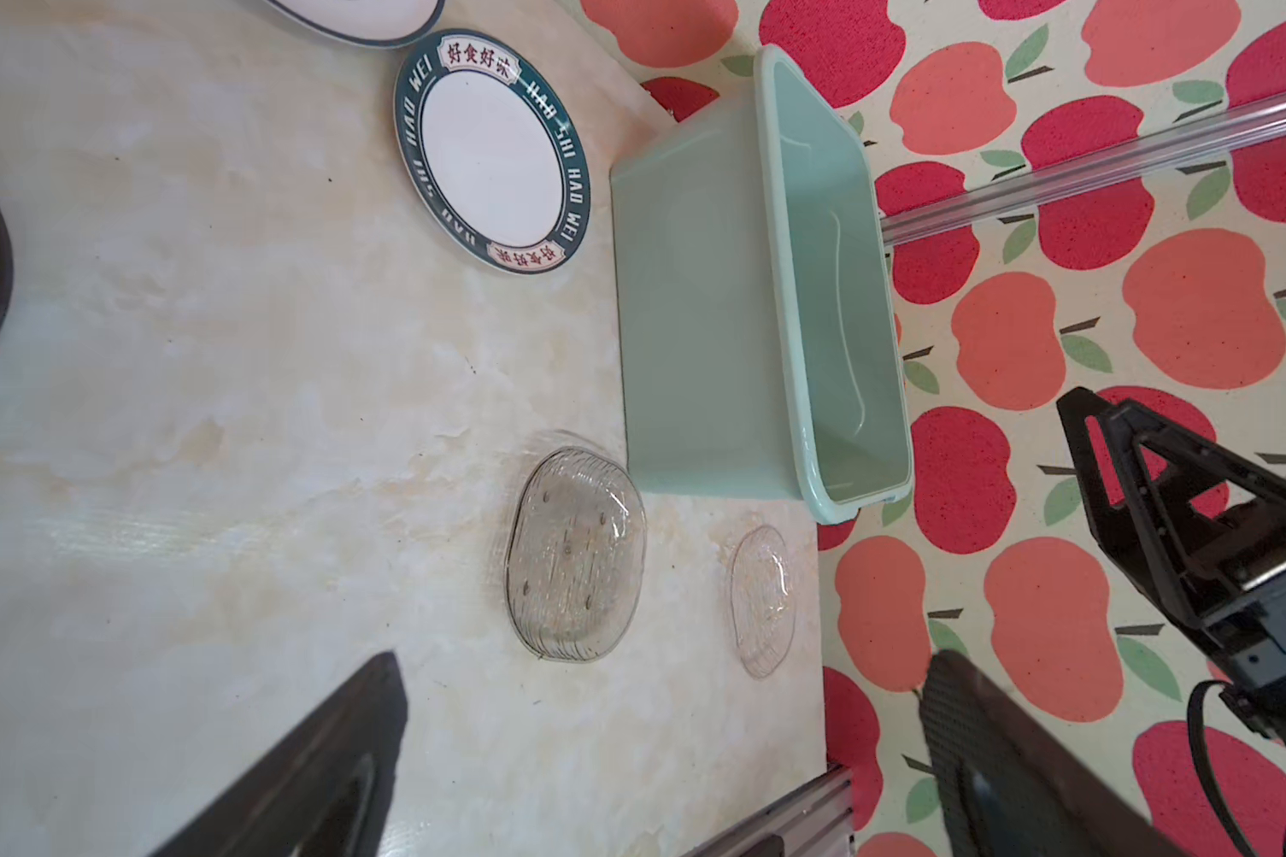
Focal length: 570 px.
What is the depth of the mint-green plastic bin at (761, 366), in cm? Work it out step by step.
Actual size: about 30.3 cm
Edges: (744, 89), (772, 497)
Size in pixels = sqrt((772 - 744)^2 + (497 - 89)^2) = 409 px
Depth = focal length * actual size / size in pixels = 570 * 30.3 / 409 = 42.2 cm
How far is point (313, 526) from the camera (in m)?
0.319
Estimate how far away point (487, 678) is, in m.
0.386
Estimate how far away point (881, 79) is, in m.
0.680
